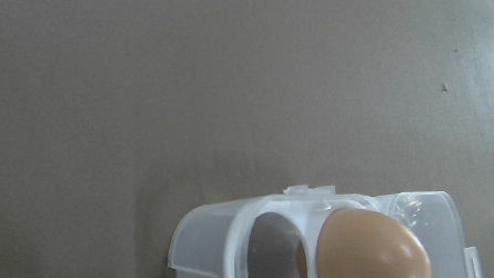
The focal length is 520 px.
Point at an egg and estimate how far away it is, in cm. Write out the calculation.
Position in the image: (373, 264)
Opposite edges: (316, 265), (430, 265)
Apparent size = 430 - 316 = 114 px
Real size ≈ 4.0 cm
Distance from the camera = focal length × real size / apparent size = 520 × 4.0 / 114 = 18.2 cm
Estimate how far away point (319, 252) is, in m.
0.197
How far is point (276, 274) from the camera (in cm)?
22.4
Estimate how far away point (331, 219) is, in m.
0.203
